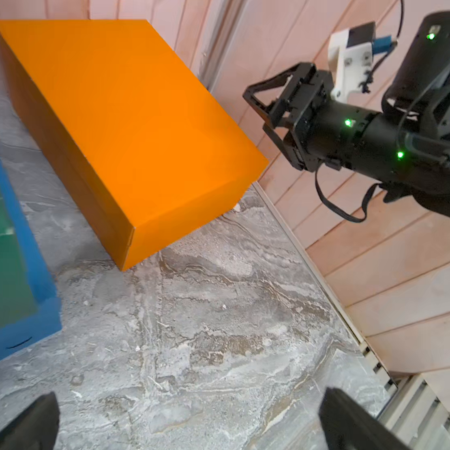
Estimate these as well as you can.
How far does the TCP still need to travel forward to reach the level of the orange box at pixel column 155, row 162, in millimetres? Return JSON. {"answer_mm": 280}
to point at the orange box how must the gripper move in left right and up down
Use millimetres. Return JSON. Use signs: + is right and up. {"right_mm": -43, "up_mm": 24}
